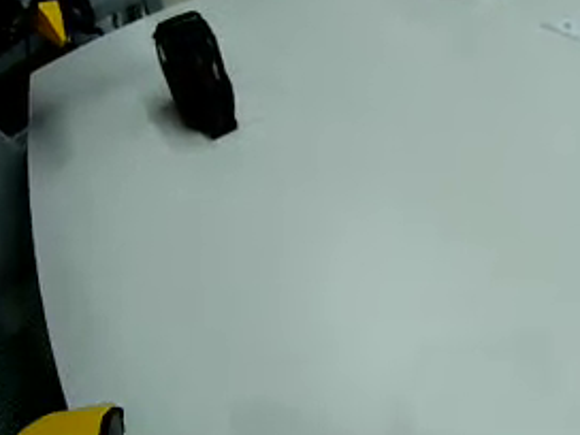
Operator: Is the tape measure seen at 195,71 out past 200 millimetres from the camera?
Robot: Yes
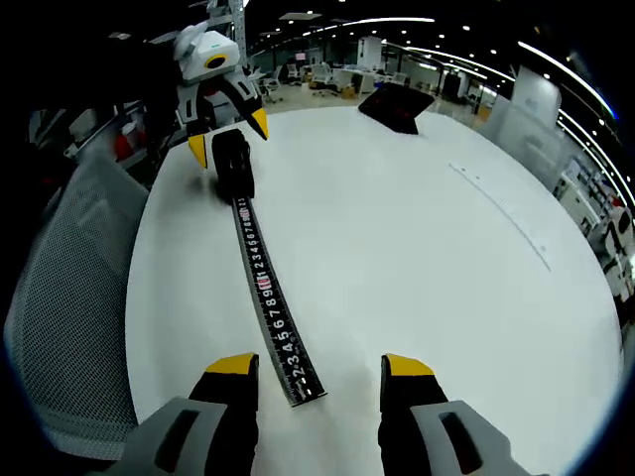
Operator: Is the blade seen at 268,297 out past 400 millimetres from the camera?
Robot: No
